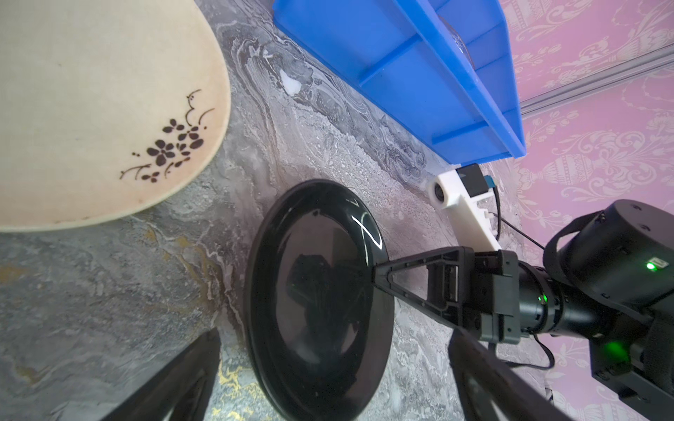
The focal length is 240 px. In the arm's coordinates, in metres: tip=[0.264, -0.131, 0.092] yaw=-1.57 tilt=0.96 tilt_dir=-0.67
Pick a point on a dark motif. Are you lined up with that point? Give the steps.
Dark motif: at (171, 149)
Going straight down, the gripper lands at: (266, 316)
Offset right in the image ≈ -0.057 m
Offset up in the image ≈ 0.086 m
Image right, in the arm's axes = (cos(yaw), sin(yaw)) = (cos(-1.57), sin(-1.57)) = (0.001, -1.000)
Image up, in the arm's axes = (-sin(yaw), cos(yaw)) = (1.000, 0.001)
Move = offset right × image right + offset up × image up = -0.057 × (0.001, -1.000) + 0.086 × (1.000, 0.001) = (0.086, 0.057) m
Target = tip + move = (0.264, -0.131) + (0.086, 0.057) = (0.350, -0.074) m
Length of the move = √(0.086² + 0.057²) = 0.103 m
Lined up (within 0.02 m)? 0.103 ≥ 0.02, so no
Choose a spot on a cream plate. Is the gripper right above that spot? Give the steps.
Cream plate: at (116, 81)
Going straight down, the gripper lands at: (266, 316)
Offset right in the image ≈ -0.084 m
Offset up in the image ≈ 0.116 m
Image right, in the arm's axes = (cos(yaw), sin(yaw)) = (cos(-1.57), sin(-1.57)) = (0.001, -1.000)
Image up, in the arm's axes = (-sin(yaw), cos(yaw)) = (1.000, 0.001)
Move = offset right × image right + offset up × image up = -0.084 × (0.001, -1.000) + 0.116 × (1.000, 0.001) = (0.116, 0.084) m
Target = tip + move = (0.264, -0.131) + (0.116, 0.084) = (0.380, -0.047) m
Length of the move = √(0.116² + 0.084²) = 0.143 m
Lined up (within 0.02 m)? 0.143 ≥ 0.02, so no
